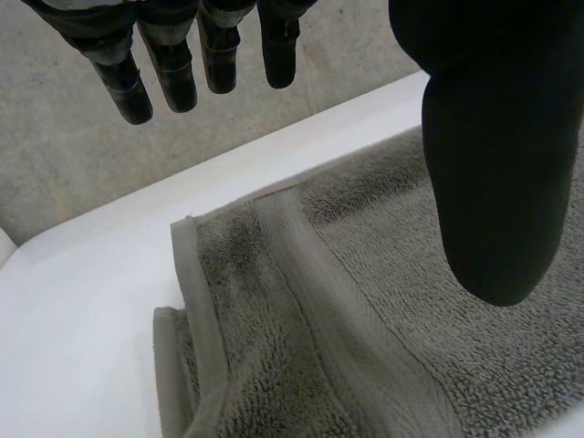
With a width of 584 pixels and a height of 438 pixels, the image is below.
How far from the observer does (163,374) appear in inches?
8.21

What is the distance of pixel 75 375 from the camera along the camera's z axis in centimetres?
23.8

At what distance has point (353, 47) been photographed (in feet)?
2.190

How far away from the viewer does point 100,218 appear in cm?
54.7

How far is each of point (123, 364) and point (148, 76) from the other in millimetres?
484

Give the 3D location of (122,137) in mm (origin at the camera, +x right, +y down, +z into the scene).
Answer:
(-281, -140, 589)

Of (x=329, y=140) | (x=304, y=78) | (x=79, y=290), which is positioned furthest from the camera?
(x=304, y=78)

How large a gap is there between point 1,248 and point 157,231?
0.301 m

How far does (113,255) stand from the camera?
39.3 cm

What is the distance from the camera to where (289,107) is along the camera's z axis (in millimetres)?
667

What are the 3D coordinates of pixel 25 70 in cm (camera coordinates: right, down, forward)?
(-38.8, -22.0, 51.5)

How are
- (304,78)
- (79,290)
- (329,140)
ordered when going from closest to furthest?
(79,290)
(329,140)
(304,78)

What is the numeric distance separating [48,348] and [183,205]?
9.06 inches

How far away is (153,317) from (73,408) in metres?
0.068

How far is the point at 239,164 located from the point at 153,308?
318mm

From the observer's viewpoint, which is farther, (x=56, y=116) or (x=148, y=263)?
(x=56, y=116)

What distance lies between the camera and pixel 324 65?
0.661 m

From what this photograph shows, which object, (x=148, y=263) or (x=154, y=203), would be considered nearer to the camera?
(x=148, y=263)

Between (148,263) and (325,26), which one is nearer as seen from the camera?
(148,263)

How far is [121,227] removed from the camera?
1.540 ft

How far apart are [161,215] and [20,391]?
25.1 cm

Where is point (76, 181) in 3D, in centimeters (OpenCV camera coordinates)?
(-35.8, -6.8, 58.8)

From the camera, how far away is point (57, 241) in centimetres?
51.9
